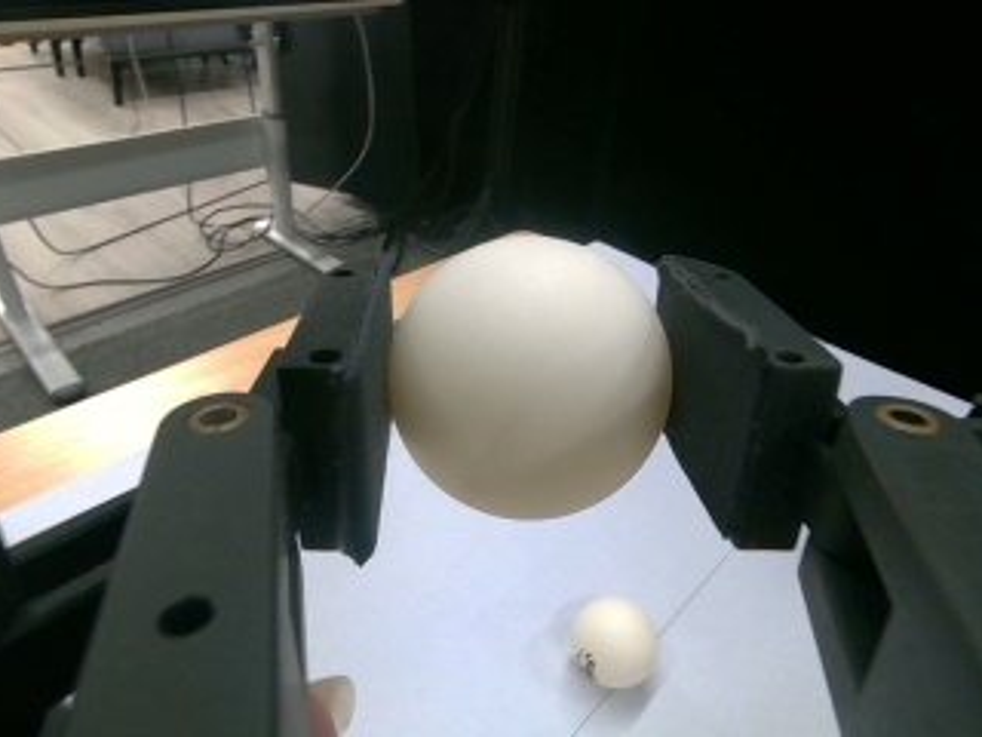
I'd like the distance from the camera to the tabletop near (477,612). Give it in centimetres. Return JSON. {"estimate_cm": 34.4}
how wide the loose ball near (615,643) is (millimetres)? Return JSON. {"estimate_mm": 40}
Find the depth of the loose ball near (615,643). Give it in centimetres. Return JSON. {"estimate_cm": 29.7}
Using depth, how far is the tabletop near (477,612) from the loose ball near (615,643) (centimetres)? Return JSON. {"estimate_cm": 7.8}
